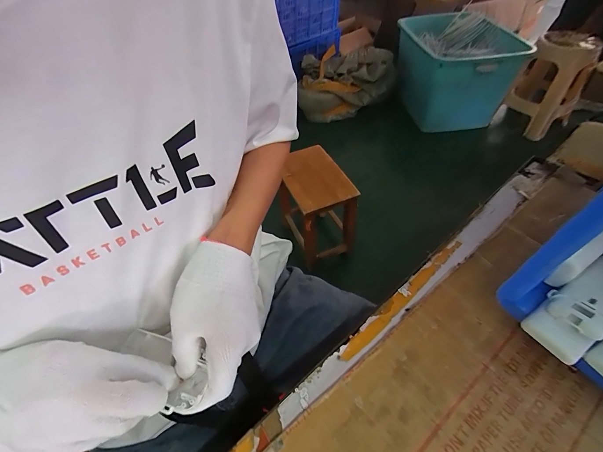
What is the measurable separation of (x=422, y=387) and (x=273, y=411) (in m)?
0.143

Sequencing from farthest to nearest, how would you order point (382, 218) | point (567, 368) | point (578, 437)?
1. point (382, 218)
2. point (567, 368)
3. point (578, 437)

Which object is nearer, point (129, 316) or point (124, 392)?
point (124, 392)

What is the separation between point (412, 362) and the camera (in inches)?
11.43

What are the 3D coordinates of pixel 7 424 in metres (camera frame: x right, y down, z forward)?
(-0.176, 0.119, 0.173)

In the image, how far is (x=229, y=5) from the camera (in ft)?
0.714

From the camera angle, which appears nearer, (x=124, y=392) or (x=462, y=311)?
(x=124, y=392)

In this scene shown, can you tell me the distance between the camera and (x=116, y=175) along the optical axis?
18.5 centimetres

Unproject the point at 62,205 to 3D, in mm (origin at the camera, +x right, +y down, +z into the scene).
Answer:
(-145, -12, 175)

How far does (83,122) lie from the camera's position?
167mm

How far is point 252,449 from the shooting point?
0.837 ft

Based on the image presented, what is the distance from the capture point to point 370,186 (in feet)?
6.828

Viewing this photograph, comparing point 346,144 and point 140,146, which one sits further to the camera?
point 346,144

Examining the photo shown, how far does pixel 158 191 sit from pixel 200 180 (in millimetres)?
34

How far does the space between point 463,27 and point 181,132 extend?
211.1cm

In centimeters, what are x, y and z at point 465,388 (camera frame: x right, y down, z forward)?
(15.4, 15.3, 27.1)

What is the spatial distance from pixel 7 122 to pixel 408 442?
1.167ft

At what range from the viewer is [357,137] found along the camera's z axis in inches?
81.00

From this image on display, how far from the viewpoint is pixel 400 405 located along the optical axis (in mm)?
266

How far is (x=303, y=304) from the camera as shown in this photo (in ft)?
1.440

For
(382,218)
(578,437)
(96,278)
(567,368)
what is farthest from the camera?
(382,218)

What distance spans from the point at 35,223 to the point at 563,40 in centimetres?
195.4

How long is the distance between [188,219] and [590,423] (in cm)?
38.1
